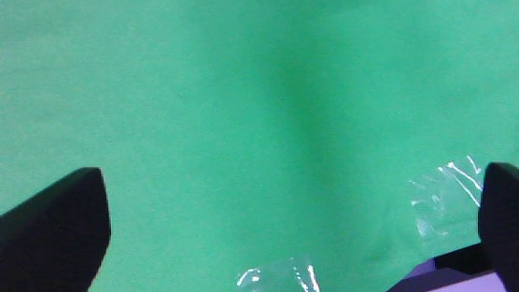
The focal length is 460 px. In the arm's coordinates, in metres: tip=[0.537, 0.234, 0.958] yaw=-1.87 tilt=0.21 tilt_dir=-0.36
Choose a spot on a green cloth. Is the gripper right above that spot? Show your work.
Green cloth: pixel (268, 50)
Where the gripper would land: (287, 75)
Gap right in the image ≈ -0.015 m
Gap up in the image ≈ 0.018 m
Image right, in the arm's axes = (cos(yaw), sin(yaw)) = (cos(-1.87), sin(-1.87)) = (-0.295, -0.956)
Image up, in the arm's axes = (-sin(yaw), cos(yaw)) = (0.956, -0.295)
Move = gap right × image right + gap up × image up = -0.015 × (-0.295, -0.956) + 0.018 × (0.956, -0.295) = (0.022, 0.009) m
New position = tip + move = (0.537, 0.234) + (0.022, 0.009) = (0.559, 0.243) m
Length of the move = √(0.022² + 0.009²) = 0.024 m
Lined up (within 0.02 m)? 0.024 ≥ 0.02, so no
